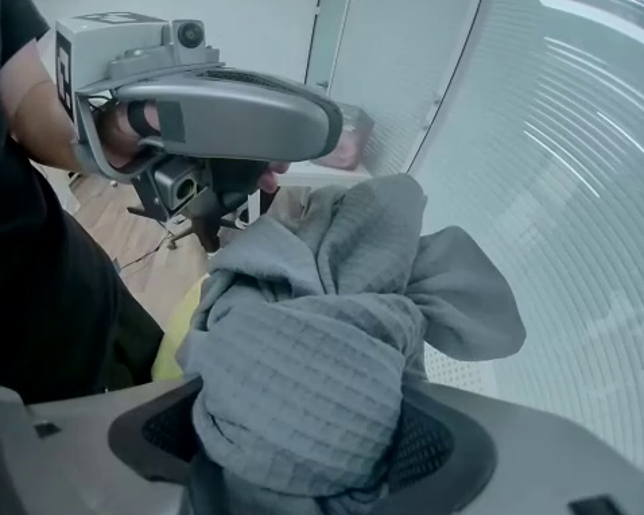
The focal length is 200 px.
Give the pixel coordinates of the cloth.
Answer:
(311, 359)

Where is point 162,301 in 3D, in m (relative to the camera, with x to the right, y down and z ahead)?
(-1.008, 0.269, 1.030)

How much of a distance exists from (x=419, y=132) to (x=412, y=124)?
0.082 m

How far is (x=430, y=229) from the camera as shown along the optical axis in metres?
0.695

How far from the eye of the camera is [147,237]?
50.55 inches

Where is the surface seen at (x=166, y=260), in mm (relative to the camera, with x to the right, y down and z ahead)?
(-1113, 9, 1206)

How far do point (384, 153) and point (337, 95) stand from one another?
736mm

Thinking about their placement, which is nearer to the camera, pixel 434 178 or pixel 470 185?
pixel 470 185

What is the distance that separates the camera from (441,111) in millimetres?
560

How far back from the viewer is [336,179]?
0.913m

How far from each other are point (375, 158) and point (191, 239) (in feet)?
4.474

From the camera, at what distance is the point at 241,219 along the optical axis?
140.0cm

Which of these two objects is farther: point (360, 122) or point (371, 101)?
point (371, 101)

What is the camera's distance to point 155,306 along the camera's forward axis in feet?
3.267

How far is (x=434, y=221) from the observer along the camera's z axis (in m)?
0.677

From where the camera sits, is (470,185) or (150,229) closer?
(470,185)

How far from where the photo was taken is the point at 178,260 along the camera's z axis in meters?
1.230

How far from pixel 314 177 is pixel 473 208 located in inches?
24.24
